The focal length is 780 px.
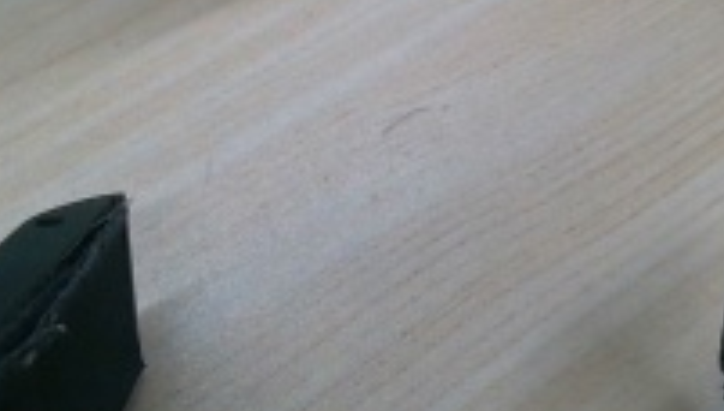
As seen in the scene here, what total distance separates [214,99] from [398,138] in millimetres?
30

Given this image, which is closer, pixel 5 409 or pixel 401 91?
pixel 5 409

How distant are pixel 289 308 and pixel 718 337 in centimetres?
6.1

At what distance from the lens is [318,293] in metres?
0.109

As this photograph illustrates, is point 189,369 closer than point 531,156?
Yes

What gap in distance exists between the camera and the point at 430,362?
0.346 feet

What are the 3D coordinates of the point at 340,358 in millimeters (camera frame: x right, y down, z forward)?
(-3, 20, 105)

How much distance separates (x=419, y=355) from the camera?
0.347 ft

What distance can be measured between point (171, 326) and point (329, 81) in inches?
1.87

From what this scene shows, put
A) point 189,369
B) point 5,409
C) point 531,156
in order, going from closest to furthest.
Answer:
point 5,409
point 189,369
point 531,156

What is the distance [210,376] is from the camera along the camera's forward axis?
0.102 m

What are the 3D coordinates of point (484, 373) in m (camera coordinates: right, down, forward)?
(0.016, 0.023, 0.105)

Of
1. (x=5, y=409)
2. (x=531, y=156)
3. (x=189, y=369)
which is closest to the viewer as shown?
(x=5, y=409)

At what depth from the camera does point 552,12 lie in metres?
0.139

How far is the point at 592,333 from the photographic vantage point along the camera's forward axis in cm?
10.9

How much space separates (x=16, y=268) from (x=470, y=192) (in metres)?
0.068

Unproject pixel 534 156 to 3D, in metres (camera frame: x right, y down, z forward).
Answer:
(0.027, -0.008, 0.124)

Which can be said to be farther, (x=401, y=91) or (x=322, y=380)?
(x=401, y=91)

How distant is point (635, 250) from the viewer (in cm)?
11.6

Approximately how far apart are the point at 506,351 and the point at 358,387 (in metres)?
0.021

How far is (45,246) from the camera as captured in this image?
0.245 feet

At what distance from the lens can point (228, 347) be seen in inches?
4.10

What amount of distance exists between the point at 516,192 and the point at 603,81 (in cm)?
2.9
